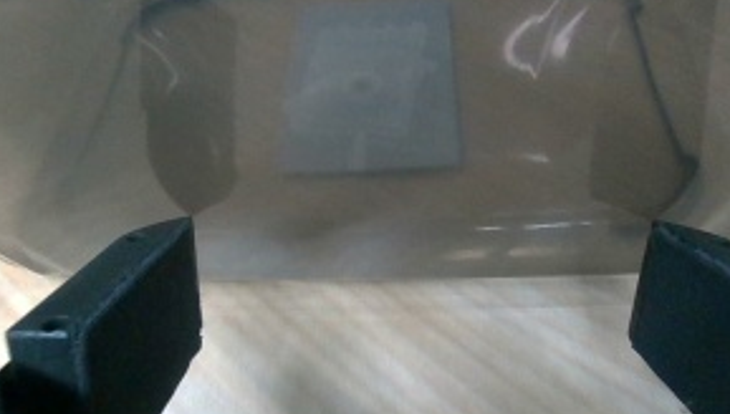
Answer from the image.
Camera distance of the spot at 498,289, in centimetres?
12.8 centimetres.
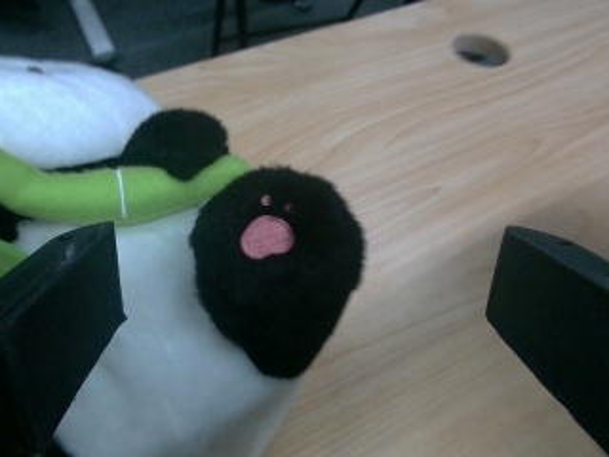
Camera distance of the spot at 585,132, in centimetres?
32.6 centimetres.
